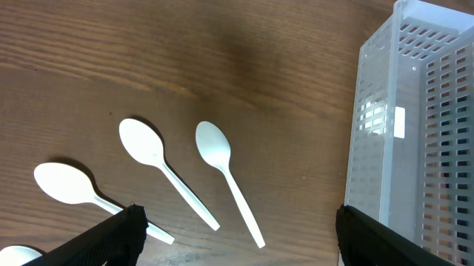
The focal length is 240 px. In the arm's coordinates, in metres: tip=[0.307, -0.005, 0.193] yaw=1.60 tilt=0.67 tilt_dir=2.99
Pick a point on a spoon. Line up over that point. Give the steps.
Spoon: at (64, 183)
Where the gripper would land: (213, 194)
Error right in the image ≈ -0.168 m
Error up in the image ≈ 0.011 m
Image right, in the arm's axes = (cos(yaw), sin(yaw)) = (cos(1.60), sin(1.60)) = (-0.029, 1.000)
Image up, in the arm's axes = (-sin(yaw), cos(yaw)) = (-1.000, -0.029)
Move = error right × image right + error up × image up = -0.168 × (-0.029, 1.000) + 0.011 × (-1.000, -0.029) = (-0.006, -0.168) m
Goal = tip + move = (0.307, -0.005) + (-0.006, -0.168) = (0.301, -0.173) m
Distance to move = √((-0.006)² + (-0.168)²) = 0.168 m
Lined up before the move (within 0.02 m)? 0.168 ≥ 0.02, so no
